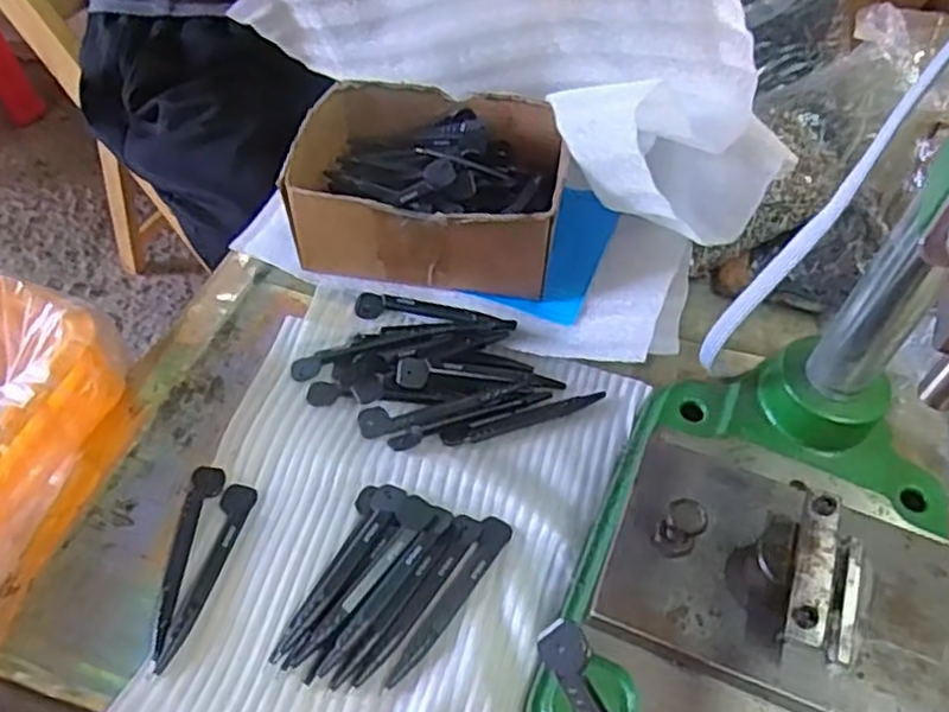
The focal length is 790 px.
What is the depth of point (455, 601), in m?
0.379
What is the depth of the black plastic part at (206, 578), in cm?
38.4
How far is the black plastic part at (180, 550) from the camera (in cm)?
38.9
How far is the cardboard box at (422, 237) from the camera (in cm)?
51.1
